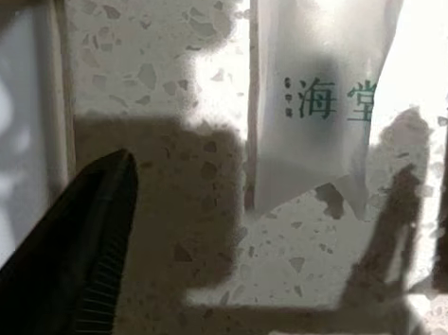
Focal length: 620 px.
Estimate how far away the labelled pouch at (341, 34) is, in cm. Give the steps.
Physical span: about 3.2 cm
Opposite edges: (258, 31), (392, 36)
Span in pixels = sqrt((392 - 258)^2 + (36 - 31)^2) = 134 px
Depth = focal length * physical span / span in pixels = 620 * 3.2 / 134 = 14.8 cm
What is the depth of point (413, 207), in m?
0.169
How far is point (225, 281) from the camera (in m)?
0.174
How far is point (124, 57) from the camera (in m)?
0.158
